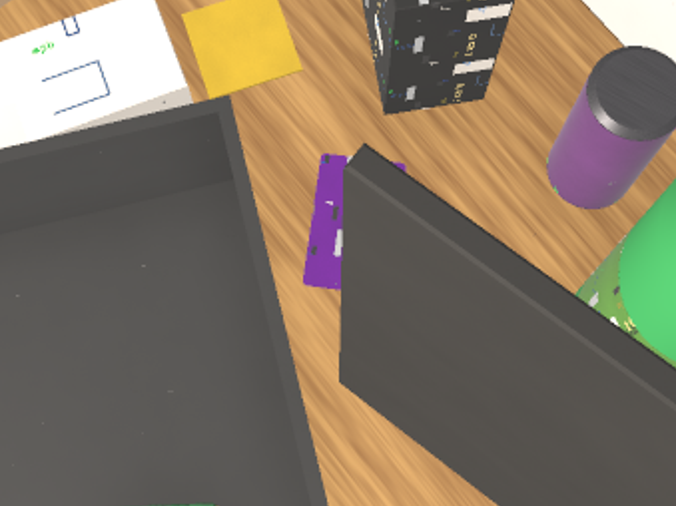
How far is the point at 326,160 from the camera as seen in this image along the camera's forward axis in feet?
2.523

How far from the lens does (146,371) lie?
2.406 feet

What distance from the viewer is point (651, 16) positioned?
3.002 feet

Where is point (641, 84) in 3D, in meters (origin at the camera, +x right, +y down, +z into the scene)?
(0.157, -0.088, 0.639)

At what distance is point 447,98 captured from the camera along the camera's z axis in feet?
2.517

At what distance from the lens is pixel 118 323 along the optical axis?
740mm

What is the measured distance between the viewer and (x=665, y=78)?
25.21 inches

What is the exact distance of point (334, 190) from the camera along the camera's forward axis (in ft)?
2.507

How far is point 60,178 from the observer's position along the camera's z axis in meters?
0.687

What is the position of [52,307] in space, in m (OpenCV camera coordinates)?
(-0.174, 0.034, 0.743)

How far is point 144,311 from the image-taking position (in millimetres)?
742
